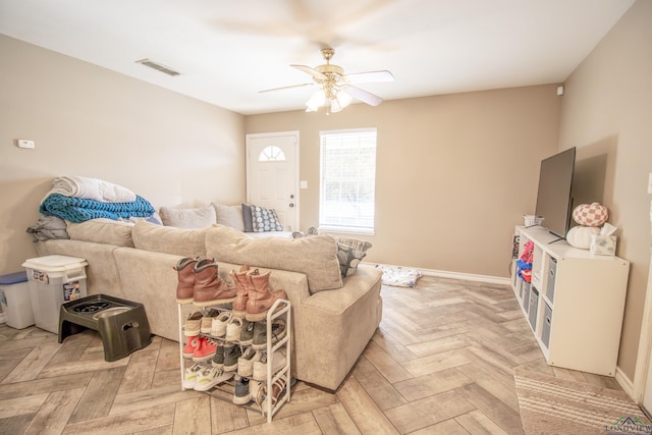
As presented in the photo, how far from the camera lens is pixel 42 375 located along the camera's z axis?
1.90 meters

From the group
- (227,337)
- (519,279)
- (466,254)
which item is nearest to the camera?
(227,337)

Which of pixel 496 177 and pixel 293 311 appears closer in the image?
pixel 293 311

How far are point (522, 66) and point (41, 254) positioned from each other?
4.99 m

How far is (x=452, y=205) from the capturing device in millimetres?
3992

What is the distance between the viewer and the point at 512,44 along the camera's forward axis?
2.55m

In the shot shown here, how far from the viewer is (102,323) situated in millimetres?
2016

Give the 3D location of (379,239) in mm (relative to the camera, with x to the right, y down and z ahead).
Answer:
(801, 336, 4453)

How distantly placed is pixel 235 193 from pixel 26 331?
3207 millimetres

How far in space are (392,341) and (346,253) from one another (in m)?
0.90

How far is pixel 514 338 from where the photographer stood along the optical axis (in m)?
2.45

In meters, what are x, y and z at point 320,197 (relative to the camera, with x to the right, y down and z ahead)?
(-0.09, -0.33, 4.86)

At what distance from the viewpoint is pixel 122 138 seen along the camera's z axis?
3.43 metres

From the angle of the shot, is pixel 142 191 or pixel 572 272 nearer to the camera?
pixel 572 272

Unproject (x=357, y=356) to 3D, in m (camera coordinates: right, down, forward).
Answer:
(0.21, 0.95, 2.03)

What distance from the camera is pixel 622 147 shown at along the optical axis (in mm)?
2053

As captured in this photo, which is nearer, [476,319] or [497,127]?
[476,319]

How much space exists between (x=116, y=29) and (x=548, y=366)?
4.14 meters

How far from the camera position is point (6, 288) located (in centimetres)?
242

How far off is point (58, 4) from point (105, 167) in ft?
5.31

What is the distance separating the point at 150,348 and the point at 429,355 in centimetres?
208

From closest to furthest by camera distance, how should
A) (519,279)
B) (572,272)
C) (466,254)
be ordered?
(572,272), (519,279), (466,254)

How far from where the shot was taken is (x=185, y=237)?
2160mm
